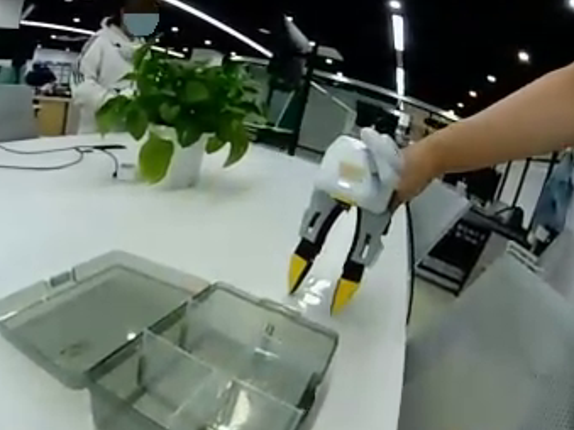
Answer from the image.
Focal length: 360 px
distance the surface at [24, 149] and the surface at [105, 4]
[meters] 4.975 meters
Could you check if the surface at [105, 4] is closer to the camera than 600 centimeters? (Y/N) Y
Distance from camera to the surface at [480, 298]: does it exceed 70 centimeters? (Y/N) N
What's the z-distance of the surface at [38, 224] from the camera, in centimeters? 40.1 centimeters
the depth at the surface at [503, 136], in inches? 13.4 inches
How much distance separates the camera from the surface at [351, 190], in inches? 12.5 inches
